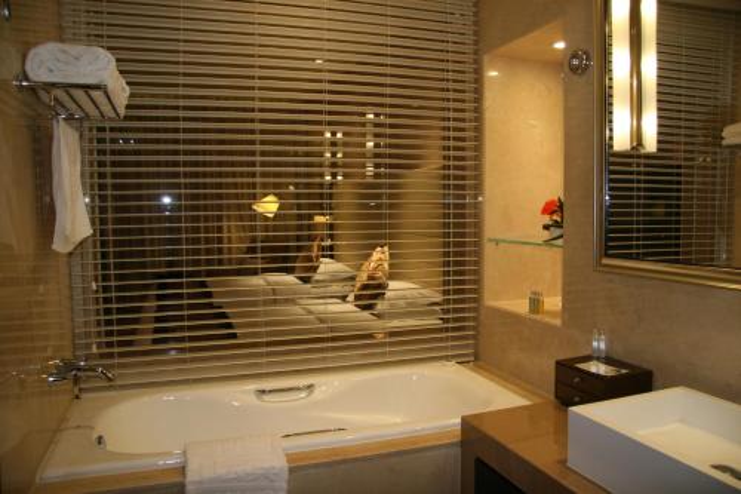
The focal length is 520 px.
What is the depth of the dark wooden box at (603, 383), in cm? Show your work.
Edge pixels: (554, 387), (652, 371)
True span: about 34.6 cm
Apparent span = sqrt((652 - 554)^2 + (387 - 371)^2) = 99 px
Distance = focal length * true span / apparent span = 520 * 34.6 / 99 = 181.7 cm
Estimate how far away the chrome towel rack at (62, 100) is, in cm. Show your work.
Edge pixels: (12, 81), (123, 116)
True span: about 38.1 cm
Apparent span = sqrt((123 - 12)^2 + (116 - 81)^2) = 116 px
Distance = focal length * true span / apparent span = 520 * 38.1 / 116 = 170.8 cm
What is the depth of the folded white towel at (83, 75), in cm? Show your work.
Edge pixels: (24, 74), (129, 87)
True span: about 30.8 cm
Apparent span = sqrt((129 - 24)^2 + (87 - 74)^2) = 106 px
Distance = focal length * true span / apparent span = 520 * 30.8 / 106 = 151.1 cm
